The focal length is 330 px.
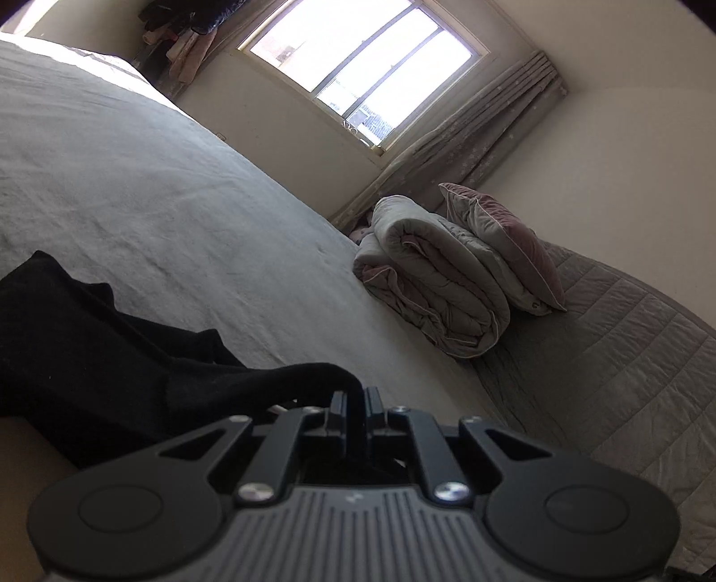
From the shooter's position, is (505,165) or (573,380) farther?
(505,165)

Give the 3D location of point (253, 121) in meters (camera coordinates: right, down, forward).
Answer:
(-0.691, -1.339, 1.969)

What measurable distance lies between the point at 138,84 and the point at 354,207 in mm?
1568

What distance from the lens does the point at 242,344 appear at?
313mm

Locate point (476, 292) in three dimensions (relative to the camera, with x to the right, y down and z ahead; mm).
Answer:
(369, -69, 955)

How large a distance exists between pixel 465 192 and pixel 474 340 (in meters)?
0.614

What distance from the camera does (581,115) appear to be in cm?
163.4

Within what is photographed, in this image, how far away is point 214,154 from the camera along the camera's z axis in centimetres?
86.1

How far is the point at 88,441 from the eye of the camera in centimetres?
11.7

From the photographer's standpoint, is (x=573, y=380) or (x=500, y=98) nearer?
(x=573, y=380)

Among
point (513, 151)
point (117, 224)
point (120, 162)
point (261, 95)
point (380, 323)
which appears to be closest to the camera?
point (117, 224)

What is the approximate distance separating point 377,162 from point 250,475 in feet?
7.968

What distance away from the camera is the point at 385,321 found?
0.765 metres

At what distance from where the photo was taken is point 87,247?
224 millimetres

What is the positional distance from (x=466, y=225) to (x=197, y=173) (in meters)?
0.990

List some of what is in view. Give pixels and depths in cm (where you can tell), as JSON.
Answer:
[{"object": "black garment", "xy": [89, 340], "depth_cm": 16.0}, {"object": "window", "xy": [358, 67]}, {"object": "grey bed", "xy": [178, 215], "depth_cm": 40.7}, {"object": "rolled quilt", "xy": [429, 286], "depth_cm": 93.4}, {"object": "drawn curtain", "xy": [470, 134], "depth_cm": 206.7}, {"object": "pillow", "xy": [506, 242], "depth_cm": 88.2}]

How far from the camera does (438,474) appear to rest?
66 millimetres

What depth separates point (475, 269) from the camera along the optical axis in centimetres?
92.3
